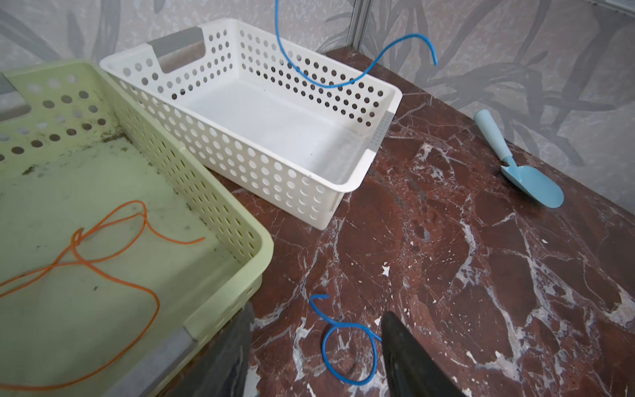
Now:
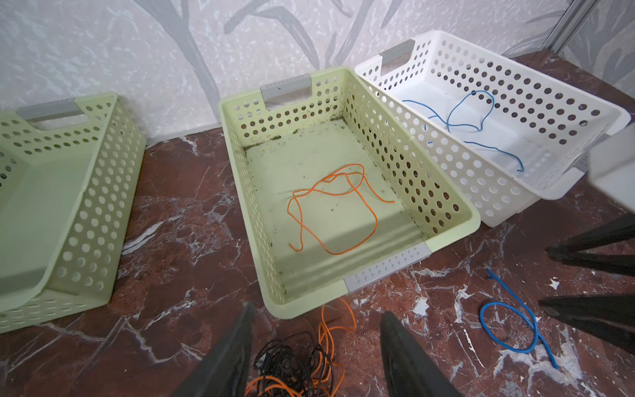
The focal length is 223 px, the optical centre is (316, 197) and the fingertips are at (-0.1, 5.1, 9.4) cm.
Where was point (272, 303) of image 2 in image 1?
out of view
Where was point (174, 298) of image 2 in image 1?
out of view
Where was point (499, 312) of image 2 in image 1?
[342, 335]
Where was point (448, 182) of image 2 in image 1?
[231, 204]
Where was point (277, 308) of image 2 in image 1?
out of view
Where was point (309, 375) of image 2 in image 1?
out of view
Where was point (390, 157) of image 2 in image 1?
[181, 180]
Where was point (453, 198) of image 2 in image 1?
[243, 223]
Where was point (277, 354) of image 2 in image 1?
out of view
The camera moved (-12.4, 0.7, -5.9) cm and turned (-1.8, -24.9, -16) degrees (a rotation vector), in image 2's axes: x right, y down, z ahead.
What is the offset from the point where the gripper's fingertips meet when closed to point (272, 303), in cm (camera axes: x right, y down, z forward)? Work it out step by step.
Same point in image 1: out of view, so can't triangulate
Depth ≈ 17.6 cm
Right of the camera ≈ -3.5 cm
Down from the camera ≈ 7.8 cm
Offset = (right, down, depth) − fingertips = (-3.5, 7.8, 17.6) − (-0.1, 5.1, 9.4) = (-3.4, 2.7, 8.2) cm
Would closing now pinch that exact spot? no
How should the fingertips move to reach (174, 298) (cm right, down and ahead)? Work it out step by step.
Same point in image 1: out of view, so can't triangulate
Depth ≈ 26.1 cm
Right of the camera ≈ -16.6 cm
Down from the camera ≈ 11.0 cm
Offset = (right, down, depth) − fingertips = (-16.6, 11.0, 26.1) − (-0.1, 5.1, 9.4) = (-16.5, 5.9, 16.7) cm
Would closing now pinch that exact spot? no
